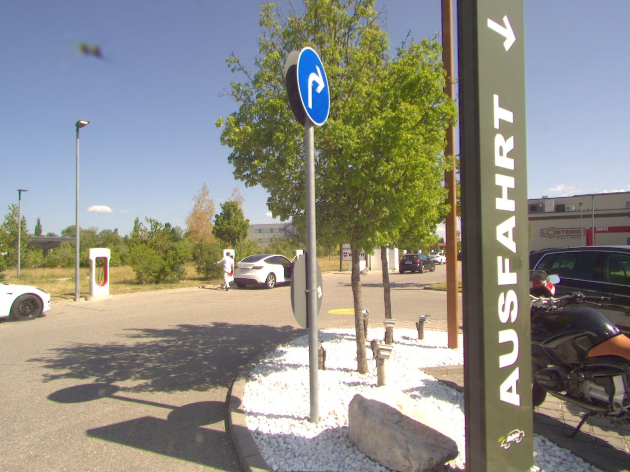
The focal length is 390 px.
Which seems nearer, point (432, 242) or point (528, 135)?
point (528, 135)

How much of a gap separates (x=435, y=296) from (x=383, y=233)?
32.8 ft

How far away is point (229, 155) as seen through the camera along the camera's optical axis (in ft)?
14.6

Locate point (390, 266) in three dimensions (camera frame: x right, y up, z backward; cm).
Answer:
(118, -47, -617)

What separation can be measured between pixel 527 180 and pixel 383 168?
1738 mm

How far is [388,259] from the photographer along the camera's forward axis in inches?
231

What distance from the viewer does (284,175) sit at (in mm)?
3865

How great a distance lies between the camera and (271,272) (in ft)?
60.6

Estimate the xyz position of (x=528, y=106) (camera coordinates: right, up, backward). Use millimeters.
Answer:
(1262, 736, -2359)

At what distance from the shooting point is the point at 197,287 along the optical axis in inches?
719

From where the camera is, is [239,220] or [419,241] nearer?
[419,241]

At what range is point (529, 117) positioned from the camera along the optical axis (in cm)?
238

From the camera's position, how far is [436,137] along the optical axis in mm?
4247

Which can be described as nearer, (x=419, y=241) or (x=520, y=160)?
(x=520, y=160)

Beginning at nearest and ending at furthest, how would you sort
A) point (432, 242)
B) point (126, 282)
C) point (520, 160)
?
1. point (520, 160)
2. point (432, 242)
3. point (126, 282)

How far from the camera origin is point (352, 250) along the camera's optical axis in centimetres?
453

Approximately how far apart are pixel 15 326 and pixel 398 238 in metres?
8.99

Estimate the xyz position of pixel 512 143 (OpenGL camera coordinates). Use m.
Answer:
(1.13, 0.51, -2.27)

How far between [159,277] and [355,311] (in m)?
12.7

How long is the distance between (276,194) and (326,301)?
8235mm

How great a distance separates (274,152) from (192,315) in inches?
265

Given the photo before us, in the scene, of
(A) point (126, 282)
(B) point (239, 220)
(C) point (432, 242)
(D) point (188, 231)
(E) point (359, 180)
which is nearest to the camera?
(E) point (359, 180)

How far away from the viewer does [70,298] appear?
43.7ft
